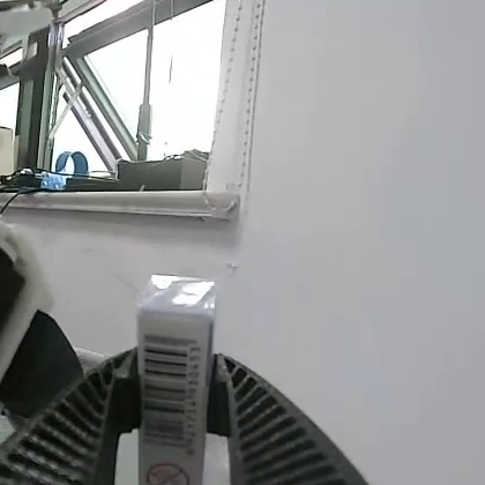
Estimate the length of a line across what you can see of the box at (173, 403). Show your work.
Physical span ≈ 1.6 cm
Edge pixels: (141, 403), (208, 403)
Span in pixels = 208 − 141 = 67 px
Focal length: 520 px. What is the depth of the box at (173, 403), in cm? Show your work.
Depth = focal length × physical span / span in pixels = 520 × 1.6 / 67 = 12.4 cm
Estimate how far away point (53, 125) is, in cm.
124.3
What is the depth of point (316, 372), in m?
0.516
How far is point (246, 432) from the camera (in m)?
0.099
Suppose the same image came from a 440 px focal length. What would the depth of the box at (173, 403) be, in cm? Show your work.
Depth = focal length × physical span / span in pixels = 440 × 1.6 / 67 = 10.5 cm
